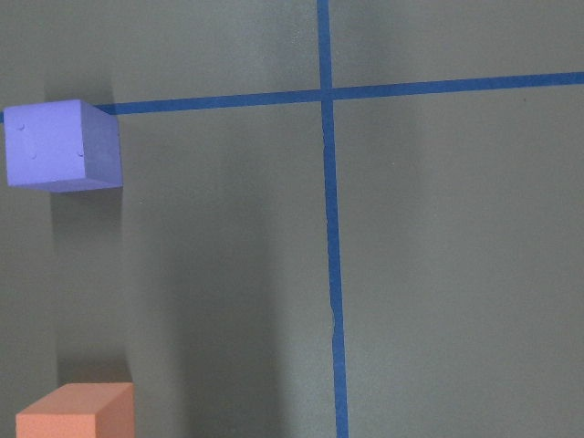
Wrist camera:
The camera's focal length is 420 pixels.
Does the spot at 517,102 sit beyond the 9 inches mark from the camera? Yes
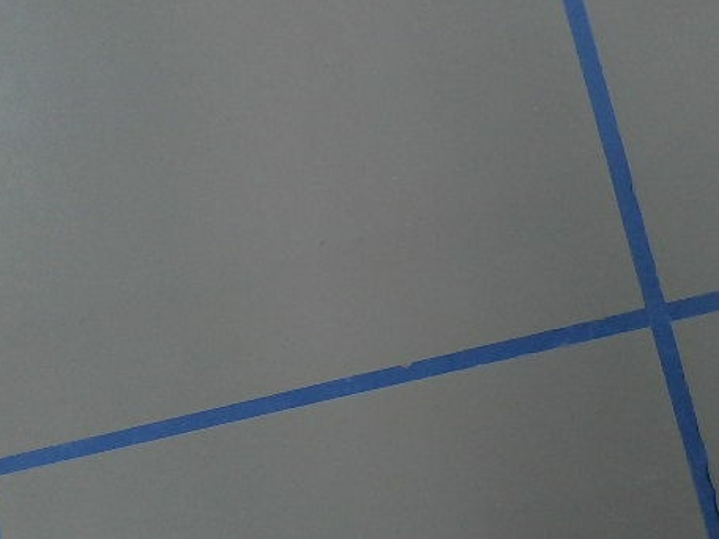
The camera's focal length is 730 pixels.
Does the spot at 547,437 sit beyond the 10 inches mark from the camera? Yes
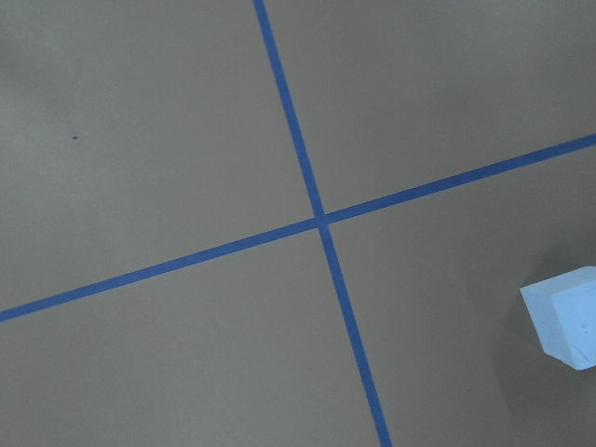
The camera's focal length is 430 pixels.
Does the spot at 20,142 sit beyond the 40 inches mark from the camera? No
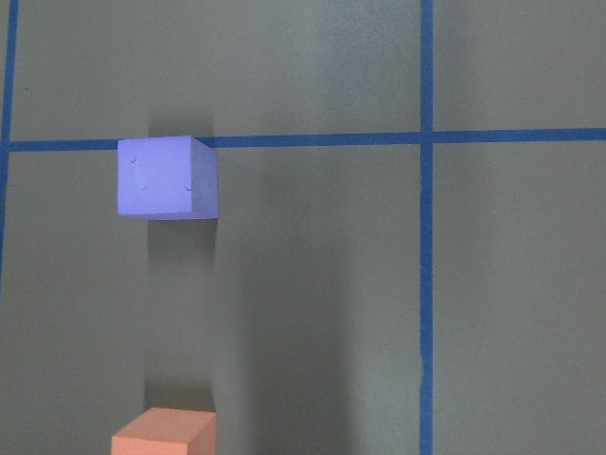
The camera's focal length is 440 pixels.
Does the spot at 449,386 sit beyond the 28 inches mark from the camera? No
